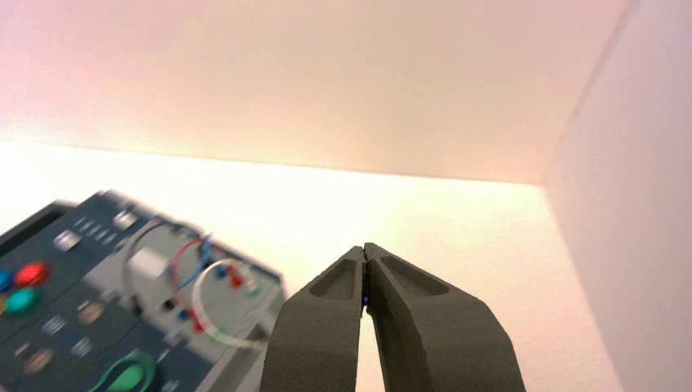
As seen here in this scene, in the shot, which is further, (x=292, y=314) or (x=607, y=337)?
(x=607, y=337)

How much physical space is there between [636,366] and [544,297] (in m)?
0.111

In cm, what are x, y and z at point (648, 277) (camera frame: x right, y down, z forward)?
(32.7, 8.4, 36.5)

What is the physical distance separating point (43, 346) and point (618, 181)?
652mm

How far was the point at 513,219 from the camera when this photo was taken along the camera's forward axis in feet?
1.818

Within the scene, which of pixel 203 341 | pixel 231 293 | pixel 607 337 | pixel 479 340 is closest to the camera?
pixel 479 340

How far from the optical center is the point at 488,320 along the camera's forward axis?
0.245 ft

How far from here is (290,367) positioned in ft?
0.227

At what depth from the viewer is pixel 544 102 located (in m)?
0.508

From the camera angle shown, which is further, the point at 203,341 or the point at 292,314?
the point at 203,341

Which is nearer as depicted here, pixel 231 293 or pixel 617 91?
pixel 231 293

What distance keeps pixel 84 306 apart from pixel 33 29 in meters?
0.444

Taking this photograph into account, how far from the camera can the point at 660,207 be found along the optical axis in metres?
0.357

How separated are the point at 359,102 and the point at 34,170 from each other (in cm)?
61.6

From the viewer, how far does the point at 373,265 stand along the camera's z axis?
0.381 feet

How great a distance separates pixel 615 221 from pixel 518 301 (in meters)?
0.152

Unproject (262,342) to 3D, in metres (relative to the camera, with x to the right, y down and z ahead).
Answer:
(-0.080, 0.149, 0.355)

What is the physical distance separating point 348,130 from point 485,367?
52.8 cm

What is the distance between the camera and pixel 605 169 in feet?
1.456

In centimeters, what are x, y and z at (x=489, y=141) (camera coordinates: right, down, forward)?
(24.1, -9.2, 56.2)

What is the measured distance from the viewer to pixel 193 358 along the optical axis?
1.068 ft

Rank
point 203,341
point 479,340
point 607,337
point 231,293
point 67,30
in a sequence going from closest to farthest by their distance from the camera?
point 479,340, point 203,341, point 231,293, point 607,337, point 67,30

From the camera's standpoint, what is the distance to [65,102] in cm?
60.3
